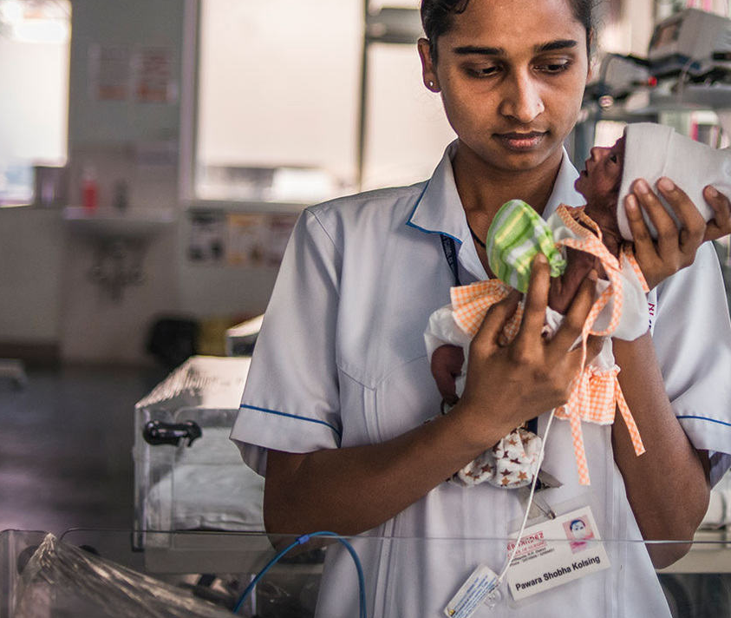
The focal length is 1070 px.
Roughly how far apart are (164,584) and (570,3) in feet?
2.31

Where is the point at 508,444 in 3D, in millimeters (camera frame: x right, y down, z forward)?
(144, 136, 1070)

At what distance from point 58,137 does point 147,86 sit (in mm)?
848

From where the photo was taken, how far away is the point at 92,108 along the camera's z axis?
739cm

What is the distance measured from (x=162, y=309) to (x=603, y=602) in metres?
6.67

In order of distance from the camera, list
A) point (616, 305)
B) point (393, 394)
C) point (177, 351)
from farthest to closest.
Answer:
point (177, 351) → point (393, 394) → point (616, 305)

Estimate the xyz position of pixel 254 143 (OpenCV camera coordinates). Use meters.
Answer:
(-0.79, -1.17, 7.57)

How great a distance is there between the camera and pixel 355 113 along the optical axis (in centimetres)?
744

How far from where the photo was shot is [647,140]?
35.4 inches

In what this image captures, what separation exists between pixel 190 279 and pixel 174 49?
1583 mm

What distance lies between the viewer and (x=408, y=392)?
115cm

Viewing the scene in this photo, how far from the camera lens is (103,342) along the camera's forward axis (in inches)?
296

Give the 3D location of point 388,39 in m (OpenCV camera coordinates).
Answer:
(0.09, -1.11, 4.34)

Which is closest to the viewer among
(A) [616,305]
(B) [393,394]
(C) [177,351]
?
(A) [616,305]

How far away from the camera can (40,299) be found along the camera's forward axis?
24.7ft

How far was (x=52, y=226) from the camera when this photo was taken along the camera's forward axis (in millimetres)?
7478

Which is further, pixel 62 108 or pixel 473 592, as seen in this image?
pixel 62 108

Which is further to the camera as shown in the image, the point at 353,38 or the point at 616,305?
the point at 353,38

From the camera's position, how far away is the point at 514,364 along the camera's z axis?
92 cm

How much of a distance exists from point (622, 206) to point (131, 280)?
22.3ft

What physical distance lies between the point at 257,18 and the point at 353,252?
6.63 m

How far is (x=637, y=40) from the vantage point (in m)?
5.99
